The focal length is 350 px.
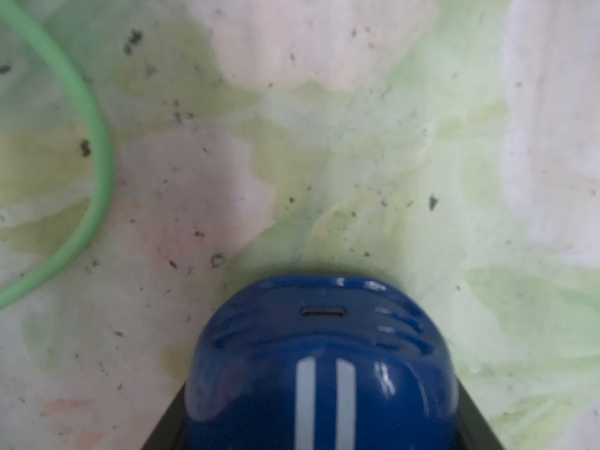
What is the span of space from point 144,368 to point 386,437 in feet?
0.22

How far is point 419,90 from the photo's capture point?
0.209 ft

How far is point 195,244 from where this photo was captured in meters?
0.08

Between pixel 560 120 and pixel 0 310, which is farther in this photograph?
pixel 0 310

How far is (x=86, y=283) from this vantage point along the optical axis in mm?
89

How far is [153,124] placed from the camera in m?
0.07

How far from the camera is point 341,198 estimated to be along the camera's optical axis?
0.245 ft

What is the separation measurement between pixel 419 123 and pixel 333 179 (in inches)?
0.79

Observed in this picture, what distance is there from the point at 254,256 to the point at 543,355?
78 mm

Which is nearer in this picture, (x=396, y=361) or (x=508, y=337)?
(x=396, y=361)

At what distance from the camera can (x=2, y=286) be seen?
0.09 metres

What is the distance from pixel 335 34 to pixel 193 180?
4.0cm

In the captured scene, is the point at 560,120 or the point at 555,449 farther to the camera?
the point at 555,449

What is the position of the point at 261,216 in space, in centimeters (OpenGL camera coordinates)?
(-0.8, 0.2, -7.8)

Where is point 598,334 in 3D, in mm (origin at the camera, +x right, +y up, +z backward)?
(76, -26, -86)

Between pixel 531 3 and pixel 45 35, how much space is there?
87mm

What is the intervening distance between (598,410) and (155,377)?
12.4cm

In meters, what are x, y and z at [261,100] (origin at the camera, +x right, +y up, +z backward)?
(-0.007, 0.023, -0.067)

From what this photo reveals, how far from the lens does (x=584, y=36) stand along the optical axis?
0.06m

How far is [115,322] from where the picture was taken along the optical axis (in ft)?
0.31

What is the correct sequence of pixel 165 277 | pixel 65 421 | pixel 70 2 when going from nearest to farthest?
pixel 70 2 < pixel 165 277 < pixel 65 421

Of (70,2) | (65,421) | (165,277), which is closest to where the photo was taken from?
(70,2)

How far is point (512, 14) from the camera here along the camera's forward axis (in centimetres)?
5.7
